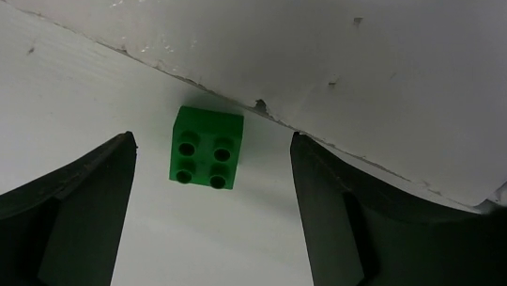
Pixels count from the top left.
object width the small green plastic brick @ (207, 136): 1.2 inches
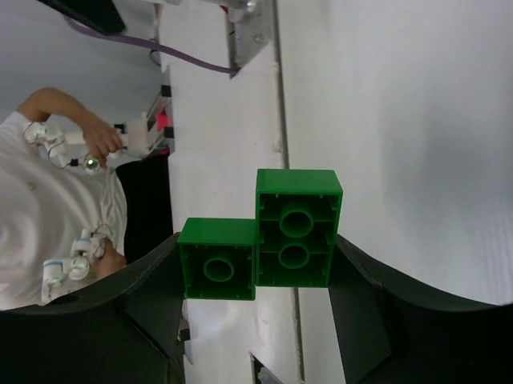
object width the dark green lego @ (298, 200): 1.2 inches
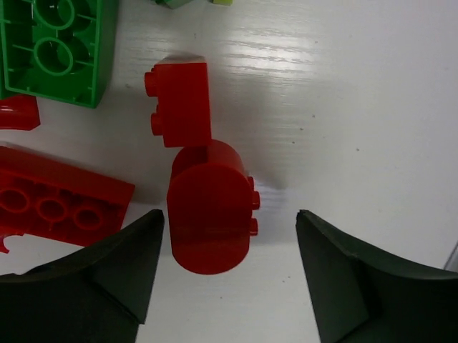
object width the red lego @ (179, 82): 0.7 inches
